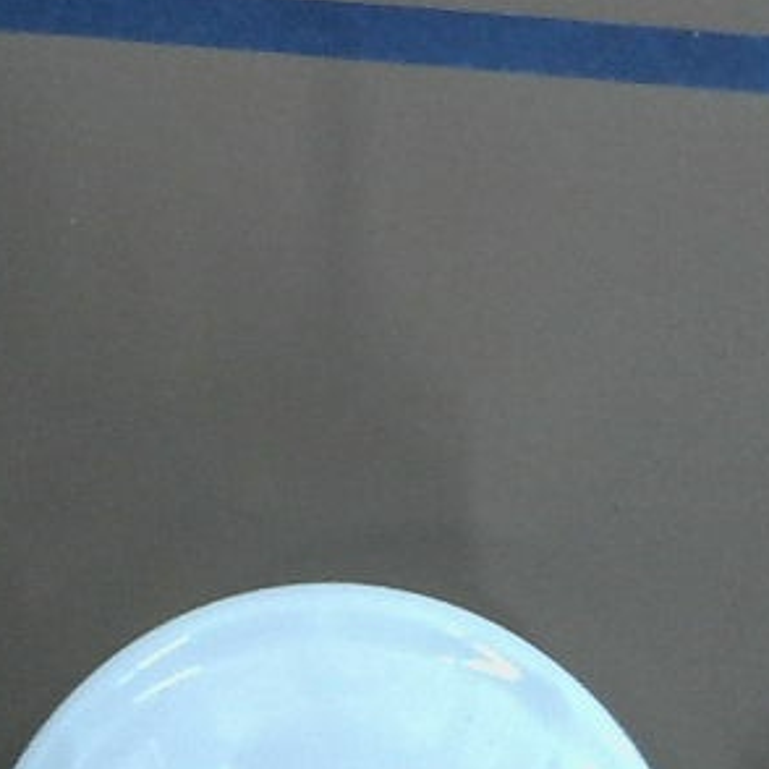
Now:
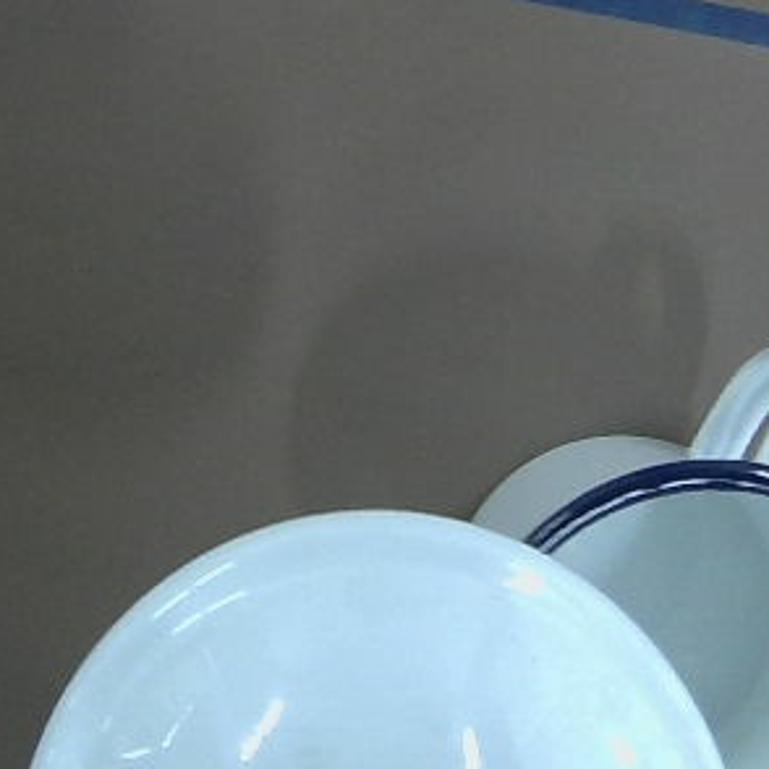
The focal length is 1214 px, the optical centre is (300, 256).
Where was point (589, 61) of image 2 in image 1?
out of view
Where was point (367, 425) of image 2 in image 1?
out of view
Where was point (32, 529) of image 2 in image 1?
out of view
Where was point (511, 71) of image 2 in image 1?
out of view
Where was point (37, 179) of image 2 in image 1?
[165, 539]
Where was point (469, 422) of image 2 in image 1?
out of view
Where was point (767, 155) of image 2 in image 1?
out of view
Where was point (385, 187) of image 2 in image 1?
out of view
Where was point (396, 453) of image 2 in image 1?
out of view
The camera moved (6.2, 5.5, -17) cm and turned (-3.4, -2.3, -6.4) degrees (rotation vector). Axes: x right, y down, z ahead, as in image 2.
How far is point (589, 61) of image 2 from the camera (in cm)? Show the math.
In image 1: out of view, so can't triangulate
Depth by eye ≈ 36.2 cm
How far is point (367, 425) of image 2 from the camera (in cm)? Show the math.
In image 1: out of view, so can't triangulate
Depth by eye ≈ 36.4 cm
